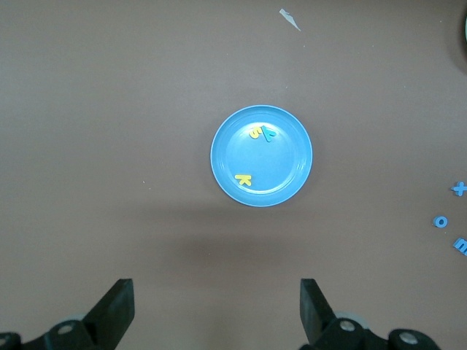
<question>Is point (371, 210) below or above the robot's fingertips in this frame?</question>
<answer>above</answer>
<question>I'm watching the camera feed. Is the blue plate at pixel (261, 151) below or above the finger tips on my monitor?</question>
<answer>above</answer>
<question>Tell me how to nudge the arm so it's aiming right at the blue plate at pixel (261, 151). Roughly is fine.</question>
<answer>6 cm right, then 8 cm up</answer>
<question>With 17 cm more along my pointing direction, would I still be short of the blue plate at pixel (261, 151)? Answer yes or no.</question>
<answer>yes</answer>
